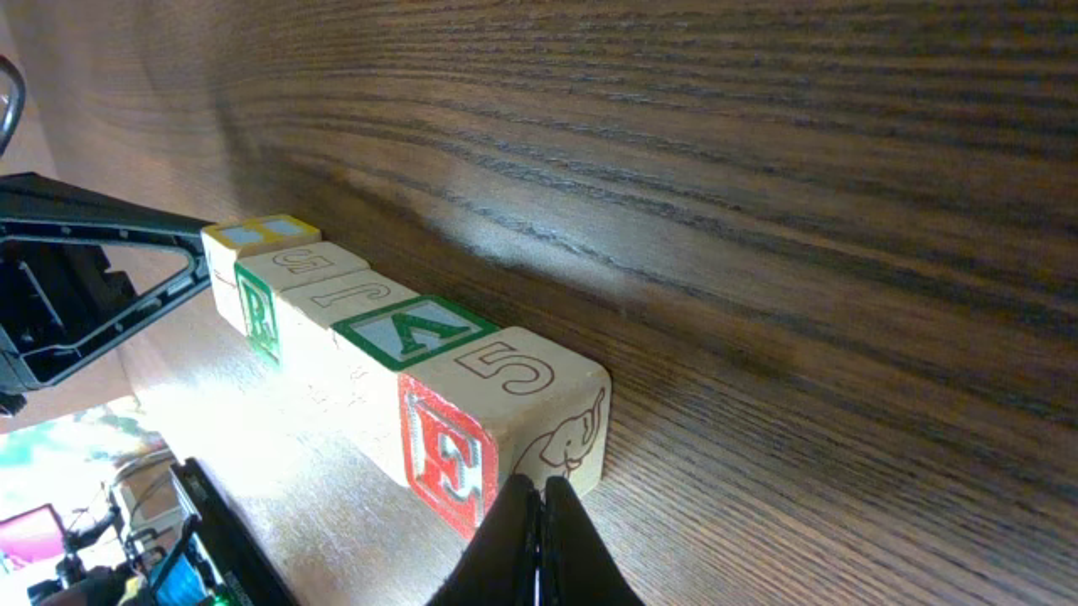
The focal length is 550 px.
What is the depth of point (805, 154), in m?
0.073
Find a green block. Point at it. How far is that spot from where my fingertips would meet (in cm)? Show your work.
Where the fingertips would meet: at (533, 501), depth ~ 9.5 cm
Green block: at (256, 295), depth ~ 15.6 cm
Forward = object depth - fingertip depth = 15.6 - 9.5 = 6.1 cm
Right of the fingertips ~ -7.9 cm
Down from the fingertips ~ -3.6 cm
Straight-line distance = sqrt(forward**2 + right**2 + down**2) = sqrt(6.1**2 + (-7.9)**2 + (-3.6)**2) = 10.6 cm
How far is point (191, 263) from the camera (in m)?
0.195
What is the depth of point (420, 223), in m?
0.143
